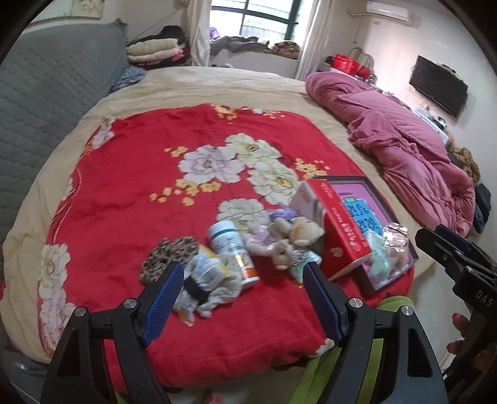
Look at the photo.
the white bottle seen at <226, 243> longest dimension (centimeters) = 11.2
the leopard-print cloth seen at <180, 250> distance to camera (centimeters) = 27.4
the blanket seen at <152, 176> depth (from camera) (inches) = 15.8
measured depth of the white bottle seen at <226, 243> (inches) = 11.3
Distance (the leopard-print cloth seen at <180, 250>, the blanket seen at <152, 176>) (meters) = 0.222
